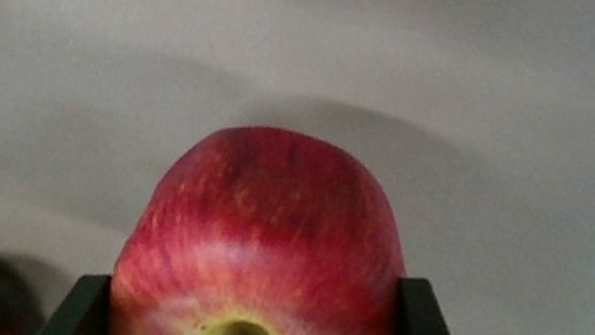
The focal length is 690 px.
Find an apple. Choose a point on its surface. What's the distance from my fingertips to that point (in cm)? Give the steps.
Where the fingertips would meet: pixel (253, 331), depth ≈ 16.4 cm
Apple: pixel (261, 266), depth ≈ 13.1 cm
Forward = object depth − fingertip depth = 13.1 − 16.4 = -3.3 cm
Right of the fingertips ≈ 0.4 cm
Down from the fingertips ≈ -2.5 cm
Straight-line distance = √(forward² + right² + down²) = √((-3.3)² + 0.4² + (-2.5)²) = 4.2 cm
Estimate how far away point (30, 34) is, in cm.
22.0
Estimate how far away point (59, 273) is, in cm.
24.6
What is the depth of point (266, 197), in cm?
14.0
